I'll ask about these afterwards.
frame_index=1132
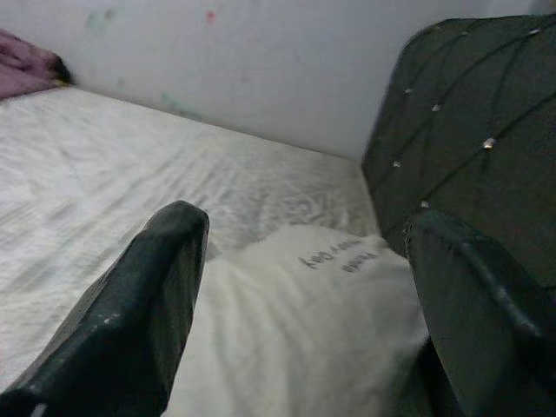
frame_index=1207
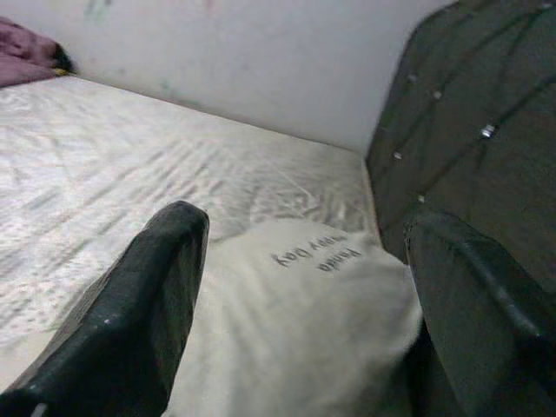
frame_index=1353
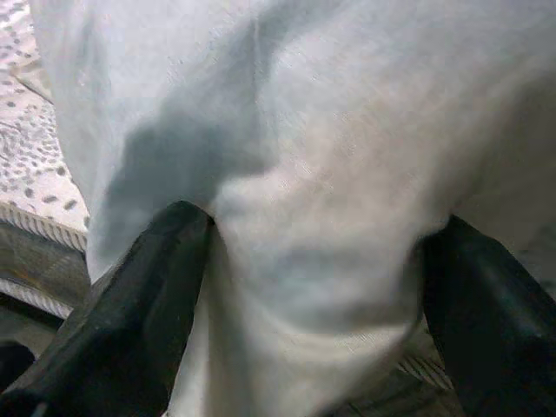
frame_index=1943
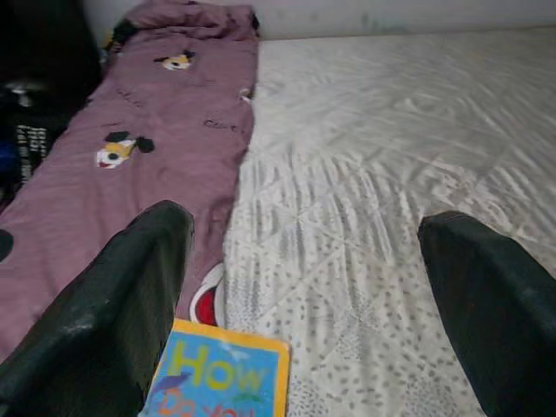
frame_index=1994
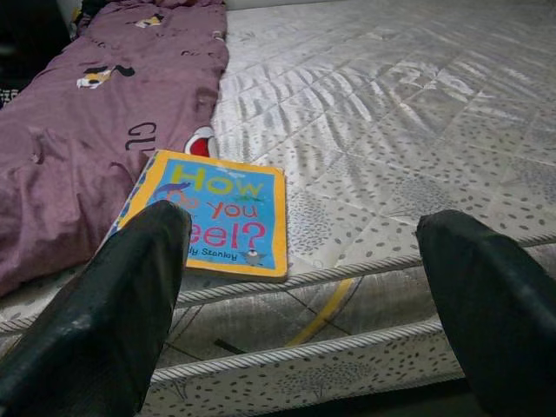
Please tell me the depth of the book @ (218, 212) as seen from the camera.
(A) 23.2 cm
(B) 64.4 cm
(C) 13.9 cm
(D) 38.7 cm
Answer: (D) 38.7 cm
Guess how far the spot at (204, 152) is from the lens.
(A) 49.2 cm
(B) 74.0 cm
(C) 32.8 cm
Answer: (A) 49.2 cm
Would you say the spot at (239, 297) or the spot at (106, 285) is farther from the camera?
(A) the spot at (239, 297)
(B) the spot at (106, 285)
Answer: (A) the spot at (239, 297)
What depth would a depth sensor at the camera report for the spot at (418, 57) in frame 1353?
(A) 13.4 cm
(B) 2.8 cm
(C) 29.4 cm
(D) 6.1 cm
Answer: (D) 6.1 cm
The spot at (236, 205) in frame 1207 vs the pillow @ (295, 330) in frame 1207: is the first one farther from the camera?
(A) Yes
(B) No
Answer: (A) Yes
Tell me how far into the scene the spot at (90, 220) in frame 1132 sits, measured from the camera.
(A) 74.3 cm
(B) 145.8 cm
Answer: (A) 74.3 cm
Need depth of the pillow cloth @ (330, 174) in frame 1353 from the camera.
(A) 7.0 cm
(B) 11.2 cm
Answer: (A) 7.0 cm
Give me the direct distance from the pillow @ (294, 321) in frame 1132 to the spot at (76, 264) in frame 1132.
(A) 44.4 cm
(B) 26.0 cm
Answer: (A) 44.4 cm
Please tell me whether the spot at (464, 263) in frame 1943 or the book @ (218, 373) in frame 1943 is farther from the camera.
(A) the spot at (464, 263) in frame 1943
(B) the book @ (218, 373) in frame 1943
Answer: (B) the book @ (218, 373) in frame 1943
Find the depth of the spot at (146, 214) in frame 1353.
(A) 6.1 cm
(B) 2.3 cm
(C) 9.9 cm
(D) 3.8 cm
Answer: (C) 9.9 cm
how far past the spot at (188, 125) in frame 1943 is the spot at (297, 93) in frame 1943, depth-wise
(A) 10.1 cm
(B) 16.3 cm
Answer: (B) 16.3 cm
